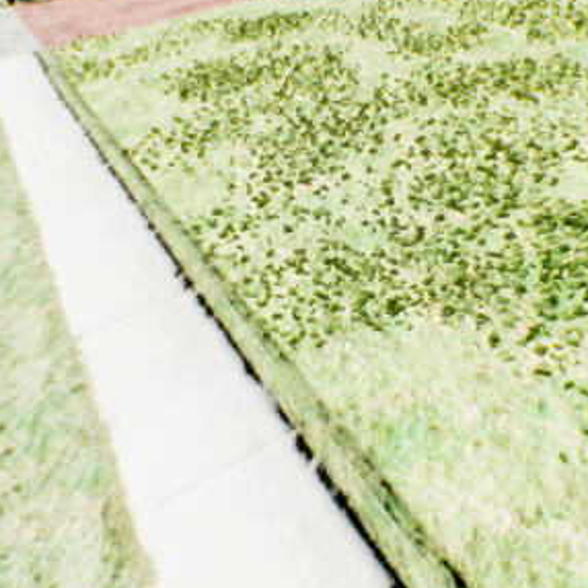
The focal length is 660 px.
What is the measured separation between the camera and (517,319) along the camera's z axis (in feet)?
17.8

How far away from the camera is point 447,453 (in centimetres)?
454

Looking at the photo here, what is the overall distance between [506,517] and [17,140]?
10080mm

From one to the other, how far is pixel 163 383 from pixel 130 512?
1.19 meters

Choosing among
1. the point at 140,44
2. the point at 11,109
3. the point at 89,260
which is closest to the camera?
the point at 89,260

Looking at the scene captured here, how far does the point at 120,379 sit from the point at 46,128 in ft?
24.4

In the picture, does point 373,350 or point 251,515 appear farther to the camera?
point 373,350

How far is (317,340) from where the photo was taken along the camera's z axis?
575 centimetres

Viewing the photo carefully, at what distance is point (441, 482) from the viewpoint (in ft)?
14.4

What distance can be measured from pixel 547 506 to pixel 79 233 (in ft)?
19.7

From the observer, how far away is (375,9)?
15369 mm

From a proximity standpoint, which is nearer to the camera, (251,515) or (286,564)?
(286,564)

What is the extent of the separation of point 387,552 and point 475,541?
0.53 m

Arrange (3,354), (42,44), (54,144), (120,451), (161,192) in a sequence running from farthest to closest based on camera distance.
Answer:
(42,44) → (54,144) → (161,192) → (3,354) → (120,451)

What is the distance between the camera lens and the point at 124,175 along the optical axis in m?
9.17

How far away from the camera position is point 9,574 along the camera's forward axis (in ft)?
14.4

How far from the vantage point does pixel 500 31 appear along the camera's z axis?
12.2 metres

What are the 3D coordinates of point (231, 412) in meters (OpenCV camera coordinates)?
(-0.45, 0.85, 5.12)

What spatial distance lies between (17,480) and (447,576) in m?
3.05

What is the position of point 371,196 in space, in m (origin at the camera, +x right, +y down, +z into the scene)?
(0.93, -1.19, 7.64)

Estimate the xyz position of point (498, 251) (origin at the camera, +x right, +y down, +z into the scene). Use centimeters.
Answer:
(201, -44, 627)

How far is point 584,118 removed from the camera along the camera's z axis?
8.33 meters

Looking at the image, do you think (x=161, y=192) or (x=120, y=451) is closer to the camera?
(x=120, y=451)
